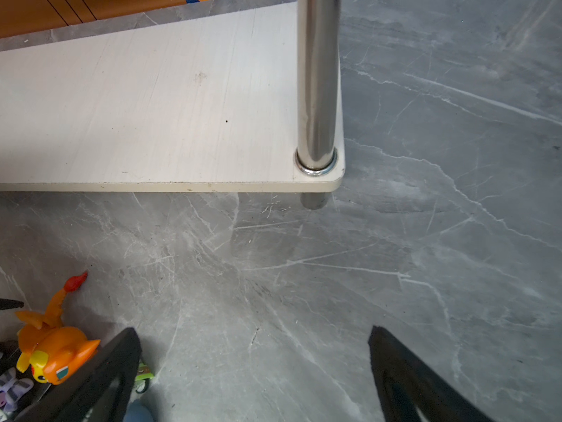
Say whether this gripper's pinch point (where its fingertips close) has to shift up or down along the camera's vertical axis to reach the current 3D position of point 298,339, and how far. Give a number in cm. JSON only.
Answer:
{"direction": "down", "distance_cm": 4.9}

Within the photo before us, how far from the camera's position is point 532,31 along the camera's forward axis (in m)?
0.285

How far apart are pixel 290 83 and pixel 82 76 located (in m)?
0.244

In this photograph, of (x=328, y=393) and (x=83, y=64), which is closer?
(x=328, y=393)

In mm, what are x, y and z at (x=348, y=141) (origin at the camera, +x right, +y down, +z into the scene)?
(69, -68, 258)

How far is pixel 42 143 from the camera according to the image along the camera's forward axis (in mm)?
214

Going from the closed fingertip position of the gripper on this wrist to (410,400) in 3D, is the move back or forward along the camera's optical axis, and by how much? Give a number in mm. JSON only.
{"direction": "back", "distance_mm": 17}

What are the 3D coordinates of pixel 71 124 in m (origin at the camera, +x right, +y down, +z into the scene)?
(-0.218, -0.084, 0.219)

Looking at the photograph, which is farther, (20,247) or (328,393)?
(20,247)

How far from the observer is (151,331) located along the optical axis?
20.7 cm

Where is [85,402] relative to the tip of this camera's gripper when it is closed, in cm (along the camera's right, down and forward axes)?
(-4.5, 0.2, -3.4)

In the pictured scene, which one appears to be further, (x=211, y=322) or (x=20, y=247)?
(x=20, y=247)

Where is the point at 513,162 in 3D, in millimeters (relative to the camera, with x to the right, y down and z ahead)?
(203, -40, 235)

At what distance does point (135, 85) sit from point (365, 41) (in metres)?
0.279

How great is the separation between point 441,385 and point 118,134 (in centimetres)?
26.6

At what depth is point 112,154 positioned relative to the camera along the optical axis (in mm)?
200

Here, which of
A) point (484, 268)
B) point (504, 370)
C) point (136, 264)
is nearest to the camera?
point (504, 370)

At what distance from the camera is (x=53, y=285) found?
0.750 feet

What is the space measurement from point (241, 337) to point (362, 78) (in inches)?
11.37

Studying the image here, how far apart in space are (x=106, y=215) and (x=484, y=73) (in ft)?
1.437

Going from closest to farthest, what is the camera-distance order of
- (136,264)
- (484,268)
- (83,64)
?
1. (484,268)
2. (136,264)
3. (83,64)

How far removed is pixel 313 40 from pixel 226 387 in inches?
8.86

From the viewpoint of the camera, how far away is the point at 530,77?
264 mm

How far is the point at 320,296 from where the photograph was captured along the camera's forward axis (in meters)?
0.208

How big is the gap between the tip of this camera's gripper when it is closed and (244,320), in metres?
0.119

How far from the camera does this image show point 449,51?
287 millimetres

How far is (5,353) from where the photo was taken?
202mm
